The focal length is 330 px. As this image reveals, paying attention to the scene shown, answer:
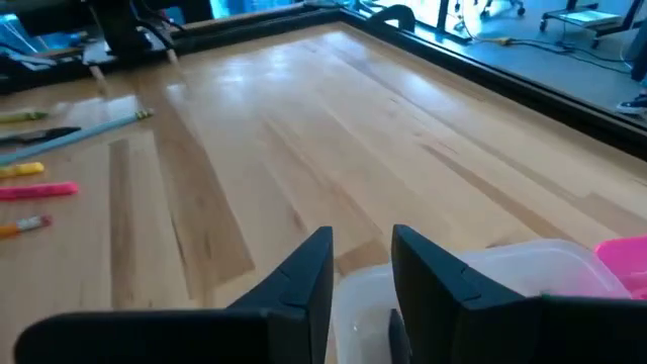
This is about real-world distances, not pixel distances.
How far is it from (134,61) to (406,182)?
1.523ft

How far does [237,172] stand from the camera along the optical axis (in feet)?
0.962

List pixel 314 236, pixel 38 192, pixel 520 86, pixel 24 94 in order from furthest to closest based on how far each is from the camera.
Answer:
pixel 24 94 > pixel 520 86 > pixel 38 192 > pixel 314 236

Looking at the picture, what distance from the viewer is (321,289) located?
7.6 centimetres

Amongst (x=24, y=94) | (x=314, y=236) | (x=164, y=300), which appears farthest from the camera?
(x=24, y=94)

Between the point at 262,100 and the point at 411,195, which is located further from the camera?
the point at 262,100

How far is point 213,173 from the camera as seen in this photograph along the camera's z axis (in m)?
0.294

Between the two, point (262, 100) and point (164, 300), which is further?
point (262, 100)

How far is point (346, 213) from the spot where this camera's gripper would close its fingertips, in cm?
13.9

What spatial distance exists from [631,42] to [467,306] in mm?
3464

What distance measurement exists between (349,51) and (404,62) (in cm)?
9.2

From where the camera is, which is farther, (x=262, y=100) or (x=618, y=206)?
(x=262, y=100)

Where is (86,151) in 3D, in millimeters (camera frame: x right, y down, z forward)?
(-249, -33, 333)

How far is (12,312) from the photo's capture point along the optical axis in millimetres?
201

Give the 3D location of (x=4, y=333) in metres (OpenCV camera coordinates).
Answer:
(-0.190, 0.087, 0.191)

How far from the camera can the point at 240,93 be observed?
0.413 metres

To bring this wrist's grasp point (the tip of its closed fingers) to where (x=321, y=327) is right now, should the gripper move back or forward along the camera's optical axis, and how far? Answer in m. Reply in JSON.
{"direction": "back", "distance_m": 0.031}

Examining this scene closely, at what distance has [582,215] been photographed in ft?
0.763

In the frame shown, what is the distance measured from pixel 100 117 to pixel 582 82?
263.8cm

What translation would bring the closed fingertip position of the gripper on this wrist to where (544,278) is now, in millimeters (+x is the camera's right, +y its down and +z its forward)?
(105, 33, 68)

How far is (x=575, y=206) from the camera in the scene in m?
0.239

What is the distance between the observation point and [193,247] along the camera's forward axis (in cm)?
23.2

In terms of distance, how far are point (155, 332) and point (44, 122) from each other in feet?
1.574

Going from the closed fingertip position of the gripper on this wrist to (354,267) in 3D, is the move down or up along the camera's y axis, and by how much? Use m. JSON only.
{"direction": "down", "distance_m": 0.036}

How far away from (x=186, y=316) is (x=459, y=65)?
44.7 centimetres

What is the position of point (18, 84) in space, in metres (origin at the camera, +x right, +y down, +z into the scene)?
(-0.435, -0.138, 0.455)

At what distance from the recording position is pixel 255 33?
0.571 m
